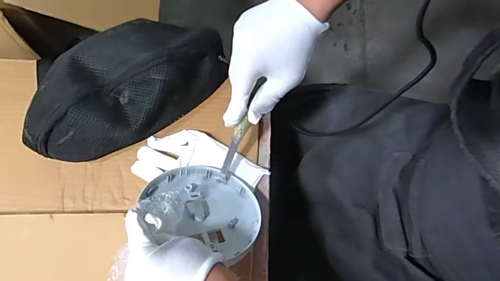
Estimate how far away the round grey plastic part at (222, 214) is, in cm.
38.1
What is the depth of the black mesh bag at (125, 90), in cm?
44.0
